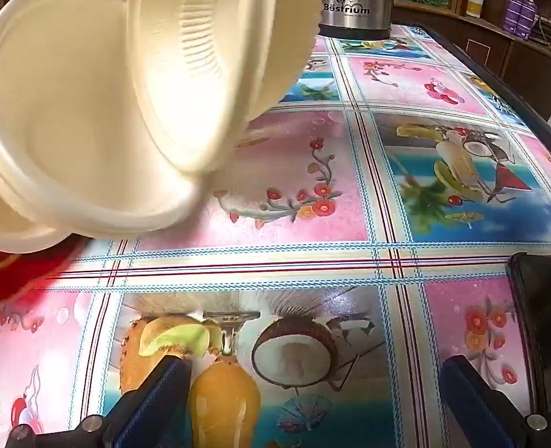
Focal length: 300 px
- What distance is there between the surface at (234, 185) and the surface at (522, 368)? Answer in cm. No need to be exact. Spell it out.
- eighteen centimetres
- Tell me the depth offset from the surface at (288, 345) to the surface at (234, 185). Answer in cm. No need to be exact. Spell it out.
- seven centimetres
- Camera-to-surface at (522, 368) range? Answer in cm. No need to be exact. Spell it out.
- nine centimetres
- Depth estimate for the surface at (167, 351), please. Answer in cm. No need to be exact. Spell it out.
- twelve centimetres
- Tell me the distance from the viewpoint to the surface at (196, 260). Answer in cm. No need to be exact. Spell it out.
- fifteen centimetres
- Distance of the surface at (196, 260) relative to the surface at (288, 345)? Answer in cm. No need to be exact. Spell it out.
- six centimetres
